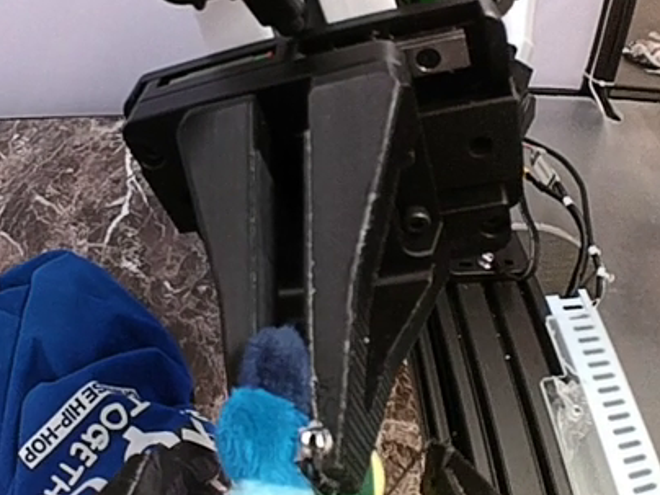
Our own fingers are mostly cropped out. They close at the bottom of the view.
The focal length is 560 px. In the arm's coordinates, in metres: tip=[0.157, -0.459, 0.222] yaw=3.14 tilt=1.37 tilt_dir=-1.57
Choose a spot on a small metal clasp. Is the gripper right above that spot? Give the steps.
Small metal clasp: at (314, 443)
Spot straight below the gripper: (283, 483)
Gap right in the picture ≈ 0.005 m
Gap up in the picture ≈ -0.003 m
Picture right, in the arm's axes = (cos(yaw), sin(yaw)) = (cos(3.14), sin(3.14)) = (-1.000, 0.002)
Picture up, in the arm's axes = (-sin(yaw), cos(yaw)) = (-0.002, -1.000)
Move = gap right * picture right + gap up * picture up = 0.005 * (-1.000, 0.002) + (-0.003) * (-0.002, -1.000) = (-0.005, 0.003) m
Goal = tip + move = (0.157, -0.459) + (-0.005, 0.003) = (0.152, -0.456) m
Length of the move = sqrt((-0.005)^2 + 0.003^2) = 0.006 m
Lined up (within 0.02 m)? 0.006 < 0.02, so yes
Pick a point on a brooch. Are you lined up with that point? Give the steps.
Brooch: at (265, 476)
Spot straight below the gripper: (283, 483)
Gap right in the picture ≈ -0.003 m
Gap up in the picture ≈ -0.009 m
Picture right, in the arm's axes = (cos(yaw), sin(yaw)) = (cos(3.14), sin(3.14)) = (-1.000, 0.002)
Picture up, in the arm's axes = (-sin(yaw), cos(yaw)) = (-0.002, -1.000)
Move = gap right * picture right + gap up * picture up = -0.003 * (-1.000, 0.002) + (-0.009) * (-0.002, -1.000) = (0.003, 0.009) m
Goal = tip + move = (0.157, -0.459) + (0.003, 0.009) = (0.160, -0.450) m
Length of the move = sqrt(0.003^2 + 0.009^2) = 0.009 m
Lined up (within 0.02 m)? 0.009 < 0.02, so yes
